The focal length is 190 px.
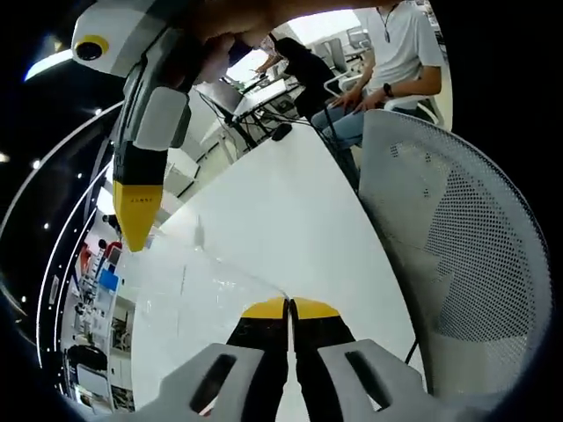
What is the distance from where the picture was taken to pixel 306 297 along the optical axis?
0.29 meters

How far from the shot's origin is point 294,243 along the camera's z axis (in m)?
0.37

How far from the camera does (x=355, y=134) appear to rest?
777mm

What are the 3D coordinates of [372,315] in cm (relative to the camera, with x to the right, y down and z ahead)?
(12.1, 14.6, 21.4)

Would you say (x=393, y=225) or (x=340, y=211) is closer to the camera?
(x=393, y=225)

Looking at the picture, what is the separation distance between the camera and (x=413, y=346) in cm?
15.2

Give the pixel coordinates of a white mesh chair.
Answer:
(457, 255)

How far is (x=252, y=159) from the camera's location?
0.72 m

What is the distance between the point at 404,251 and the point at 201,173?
169.40 inches

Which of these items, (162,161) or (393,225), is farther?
(393,225)

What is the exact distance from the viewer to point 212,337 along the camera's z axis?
0.33 meters

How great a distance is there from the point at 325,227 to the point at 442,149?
9.85 inches

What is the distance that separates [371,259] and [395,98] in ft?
2.28

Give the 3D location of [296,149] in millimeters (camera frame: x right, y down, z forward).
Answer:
(31, -197, 572)

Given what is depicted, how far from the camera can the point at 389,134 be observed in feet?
0.70

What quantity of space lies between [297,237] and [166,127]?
1.078 feet

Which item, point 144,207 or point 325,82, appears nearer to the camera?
point 144,207

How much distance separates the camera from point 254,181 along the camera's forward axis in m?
0.61

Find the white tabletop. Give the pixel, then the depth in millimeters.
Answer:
(290, 220), 413 millimeters

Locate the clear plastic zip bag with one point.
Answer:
(189, 294)
